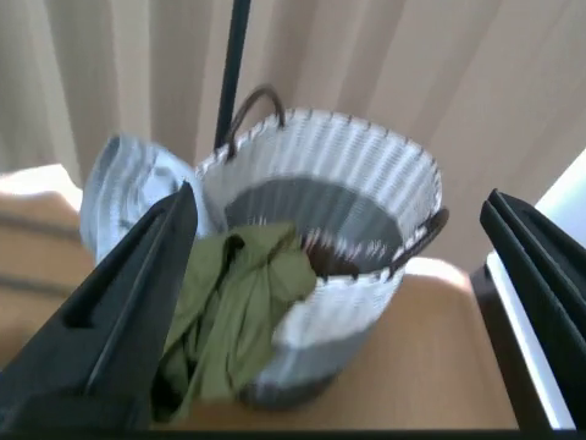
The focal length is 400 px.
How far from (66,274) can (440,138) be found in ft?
2.799

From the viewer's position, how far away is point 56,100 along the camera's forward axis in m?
0.875

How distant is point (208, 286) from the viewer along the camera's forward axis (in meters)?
0.390

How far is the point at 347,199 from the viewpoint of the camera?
831 mm

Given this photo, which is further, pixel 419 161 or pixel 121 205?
pixel 419 161

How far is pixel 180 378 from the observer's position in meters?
0.435

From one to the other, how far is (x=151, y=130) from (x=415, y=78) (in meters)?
0.605

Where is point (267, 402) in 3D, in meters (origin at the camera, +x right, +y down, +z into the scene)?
(-0.044, 0.325, 0.705)

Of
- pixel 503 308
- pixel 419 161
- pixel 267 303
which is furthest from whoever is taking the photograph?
pixel 503 308

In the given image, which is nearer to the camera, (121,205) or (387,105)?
(121,205)

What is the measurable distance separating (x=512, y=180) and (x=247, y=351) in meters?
0.816

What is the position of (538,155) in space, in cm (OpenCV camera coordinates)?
(56.2, -14.6, 87.4)

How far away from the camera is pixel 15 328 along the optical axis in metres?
0.736

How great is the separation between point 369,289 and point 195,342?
199mm

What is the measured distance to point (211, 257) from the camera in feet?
1.279

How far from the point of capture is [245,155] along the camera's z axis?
0.615 m

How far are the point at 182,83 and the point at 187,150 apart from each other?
17.8 centimetres

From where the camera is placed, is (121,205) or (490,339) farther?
(490,339)

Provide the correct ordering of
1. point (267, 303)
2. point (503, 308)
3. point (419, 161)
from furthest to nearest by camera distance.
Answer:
point (503, 308), point (419, 161), point (267, 303)

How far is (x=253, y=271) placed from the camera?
394 mm

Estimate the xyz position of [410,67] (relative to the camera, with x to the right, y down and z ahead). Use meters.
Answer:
(0.244, -0.313, 0.806)

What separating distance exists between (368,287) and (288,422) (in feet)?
1.446

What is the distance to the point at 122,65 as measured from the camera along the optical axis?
82.6cm
